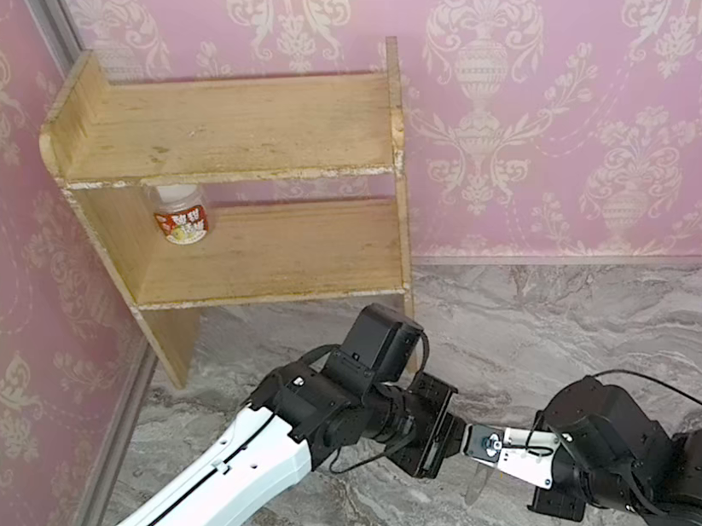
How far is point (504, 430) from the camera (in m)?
0.586
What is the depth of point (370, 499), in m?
0.923
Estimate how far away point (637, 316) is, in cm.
115.1
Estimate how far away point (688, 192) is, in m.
1.154
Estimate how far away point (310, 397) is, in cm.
52.7
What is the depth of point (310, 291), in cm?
90.0
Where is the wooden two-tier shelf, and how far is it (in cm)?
(252, 190), 115.7 cm
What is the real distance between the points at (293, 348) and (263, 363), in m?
0.058
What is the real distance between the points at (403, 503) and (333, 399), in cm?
44.5
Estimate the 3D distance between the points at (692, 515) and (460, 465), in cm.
52.1
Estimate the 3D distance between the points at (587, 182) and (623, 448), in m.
0.735
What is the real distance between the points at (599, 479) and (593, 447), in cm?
5.3
